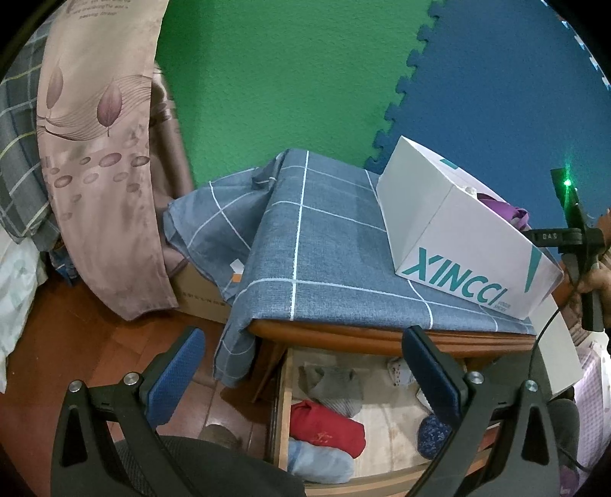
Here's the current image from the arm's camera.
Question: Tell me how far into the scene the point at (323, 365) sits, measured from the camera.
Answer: about 37.3cm

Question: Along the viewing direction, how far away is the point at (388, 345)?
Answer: about 18.9cm

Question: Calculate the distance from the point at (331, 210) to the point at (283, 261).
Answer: about 12.4cm

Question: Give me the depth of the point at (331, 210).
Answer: about 29.6cm

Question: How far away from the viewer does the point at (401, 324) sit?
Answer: about 18.1cm

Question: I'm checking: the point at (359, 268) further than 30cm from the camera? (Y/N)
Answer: N

